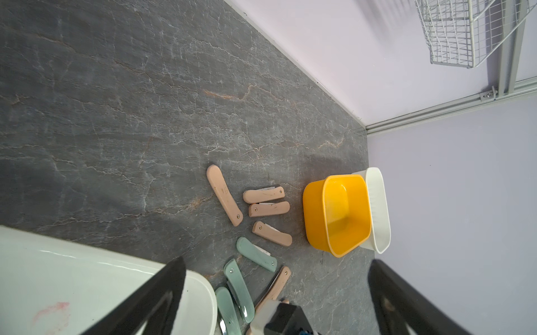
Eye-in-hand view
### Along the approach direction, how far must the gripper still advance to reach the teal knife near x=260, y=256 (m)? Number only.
0.16

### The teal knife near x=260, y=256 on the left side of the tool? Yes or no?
Yes

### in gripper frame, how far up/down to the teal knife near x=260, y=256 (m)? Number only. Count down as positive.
0.19

